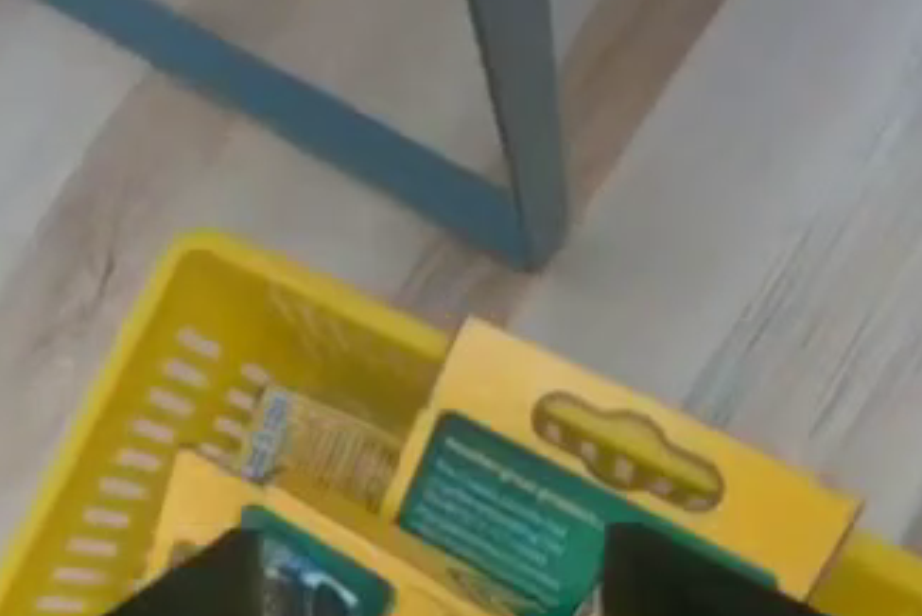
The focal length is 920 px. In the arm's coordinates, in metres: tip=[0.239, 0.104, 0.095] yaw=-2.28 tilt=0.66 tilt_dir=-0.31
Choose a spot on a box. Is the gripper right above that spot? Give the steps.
Box: pixel (546, 455)
Spot straight below the gripper: (511, 592)
Offset right in the picture ~ 0.008 m
Offset up in the picture ~ 0.023 m
Picture right, in the arm's axes = (cos(yaw), sin(yaw)) = (cos(-2.28), sin(-2.28)) = (-0.651, -0.759)
Picture up, in the arm's axes = (-sin(yaw), cos(yaw)) = (0.759, -0.651)
Move = offset right * picture right + offset up * picture up = 0.008 * (-0.651, -0.759) + 0.023 * (0.759, -0.651) = (0.012, -0.021) m
Target = tip + move = (0.239, 0.104) + (0.012, -0.021) = (0.251, 0.083) m
Distance to move = sqrt(0.012**2 + (-0.021)**2) = 0.024 m
Lined up (within 0.02 m)? 0.024 >= 0.02, so no
